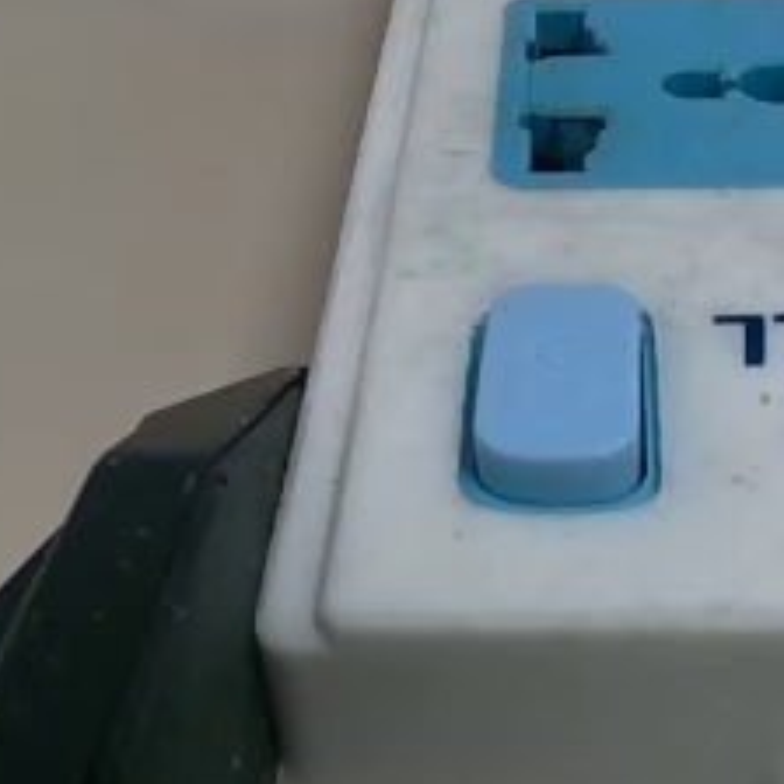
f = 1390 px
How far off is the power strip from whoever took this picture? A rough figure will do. around 8 cm
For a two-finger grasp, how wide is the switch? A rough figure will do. around 1 cm
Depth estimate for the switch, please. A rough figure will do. around 9 cm
